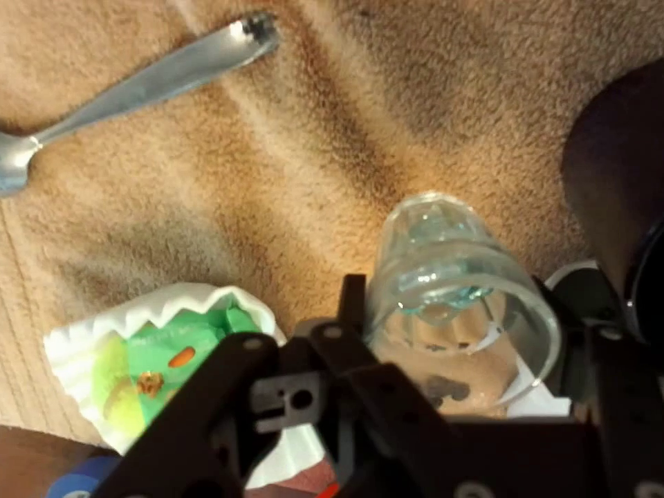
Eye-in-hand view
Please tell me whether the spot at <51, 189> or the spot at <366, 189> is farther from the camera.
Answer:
That's the spot at <51, 189>.
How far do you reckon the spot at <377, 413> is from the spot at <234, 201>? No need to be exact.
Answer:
About 19 cm, straight-line.
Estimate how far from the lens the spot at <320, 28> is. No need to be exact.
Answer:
Close to 21 cm.
